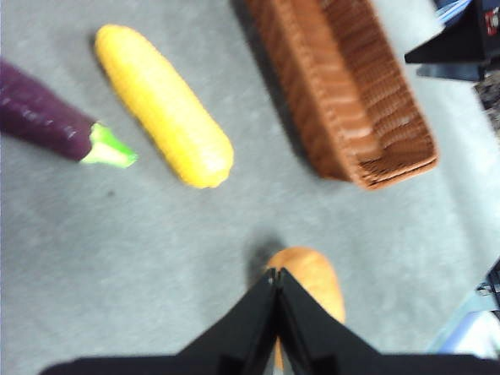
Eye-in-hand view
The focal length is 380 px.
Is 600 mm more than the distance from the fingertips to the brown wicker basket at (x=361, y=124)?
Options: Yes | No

Yes

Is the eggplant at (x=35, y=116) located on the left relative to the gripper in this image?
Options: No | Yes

Yes

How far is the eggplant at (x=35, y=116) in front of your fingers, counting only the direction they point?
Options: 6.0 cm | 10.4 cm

10.4 cm

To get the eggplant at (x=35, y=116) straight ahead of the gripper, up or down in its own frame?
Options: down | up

up

